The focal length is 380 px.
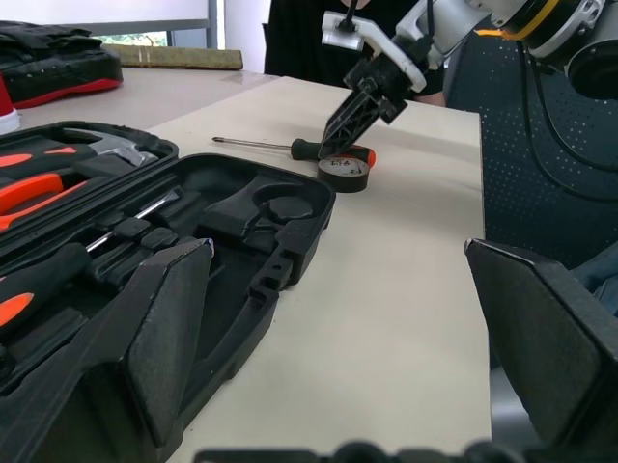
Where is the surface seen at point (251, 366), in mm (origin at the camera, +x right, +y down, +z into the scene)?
(-28, 67, 189)

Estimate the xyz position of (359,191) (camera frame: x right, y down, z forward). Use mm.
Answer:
(49, -39, 361)

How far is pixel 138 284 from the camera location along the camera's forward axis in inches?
2.82

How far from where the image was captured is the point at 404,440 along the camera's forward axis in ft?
0.539

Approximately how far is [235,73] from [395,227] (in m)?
0.574

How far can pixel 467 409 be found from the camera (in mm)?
179

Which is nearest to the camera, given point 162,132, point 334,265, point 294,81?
point 334,265

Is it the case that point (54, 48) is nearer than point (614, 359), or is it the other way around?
point (614, 359)

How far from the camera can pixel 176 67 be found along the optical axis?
0.720 m

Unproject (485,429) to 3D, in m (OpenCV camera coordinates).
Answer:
(0.081, 0.091, 0.172)

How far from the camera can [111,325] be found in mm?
63

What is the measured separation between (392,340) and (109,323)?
0.175 metres

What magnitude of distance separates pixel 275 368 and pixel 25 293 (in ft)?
0.419

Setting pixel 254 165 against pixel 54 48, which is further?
pixel 54 48

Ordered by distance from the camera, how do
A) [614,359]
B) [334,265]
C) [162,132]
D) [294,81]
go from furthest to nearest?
[294,81], [162,132], [334,265], [614,359]

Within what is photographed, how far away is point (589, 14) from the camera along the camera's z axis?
0.961 ft

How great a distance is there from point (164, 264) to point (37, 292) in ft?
0.505

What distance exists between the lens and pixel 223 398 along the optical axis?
6.75 inches

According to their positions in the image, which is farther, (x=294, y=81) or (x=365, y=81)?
(x=294, y=81)

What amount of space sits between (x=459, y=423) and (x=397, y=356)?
0.141 ft

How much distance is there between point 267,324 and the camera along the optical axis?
0.652 feet

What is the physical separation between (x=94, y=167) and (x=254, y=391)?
224mm

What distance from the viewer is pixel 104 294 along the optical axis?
206mm
